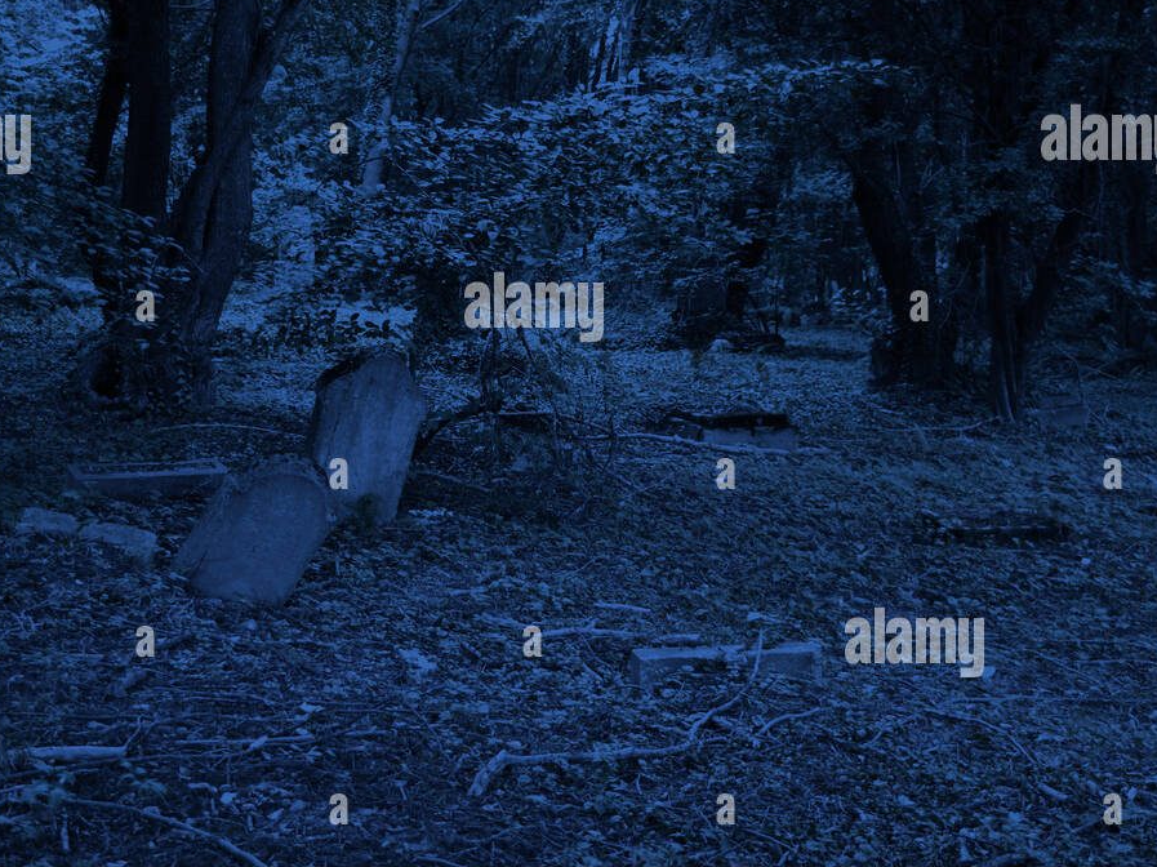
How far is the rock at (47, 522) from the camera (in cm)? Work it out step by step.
Opposite edges: (19, 520), (79, 525)
Physical size ≈ 32.5 cm
Size in the image = √((79 - 19)² + (525 - 520)²) = 60 px
Focal length ≈ 1310 px
Depth = focal length × physical size / size in the image = 1310 × 32.5 / 60 = 709.6 cm
